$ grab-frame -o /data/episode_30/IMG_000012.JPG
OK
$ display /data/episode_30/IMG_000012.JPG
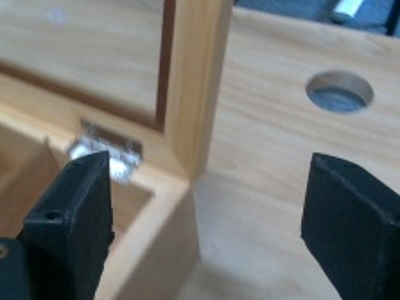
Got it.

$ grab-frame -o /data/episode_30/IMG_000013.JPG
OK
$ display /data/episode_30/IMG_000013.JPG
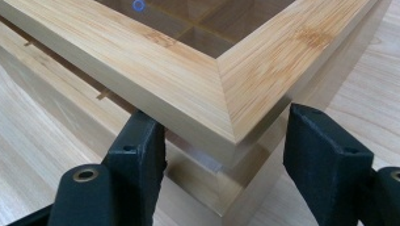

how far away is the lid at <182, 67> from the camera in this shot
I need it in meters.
0.089 m.

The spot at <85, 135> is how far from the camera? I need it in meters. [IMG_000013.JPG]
0.181 m.

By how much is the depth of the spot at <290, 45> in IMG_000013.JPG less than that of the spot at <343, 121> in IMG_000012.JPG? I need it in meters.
0.195 m.

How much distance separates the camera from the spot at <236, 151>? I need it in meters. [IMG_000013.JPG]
0.074 m.

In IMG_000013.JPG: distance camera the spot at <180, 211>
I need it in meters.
0.133 m.

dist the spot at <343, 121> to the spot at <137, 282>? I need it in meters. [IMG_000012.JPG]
0.201 m.

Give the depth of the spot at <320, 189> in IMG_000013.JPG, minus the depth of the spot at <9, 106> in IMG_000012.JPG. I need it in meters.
-0.136 m.

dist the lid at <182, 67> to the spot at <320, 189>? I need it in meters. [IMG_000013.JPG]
0.053 m.

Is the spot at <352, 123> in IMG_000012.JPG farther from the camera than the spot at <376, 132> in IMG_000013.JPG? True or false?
True.

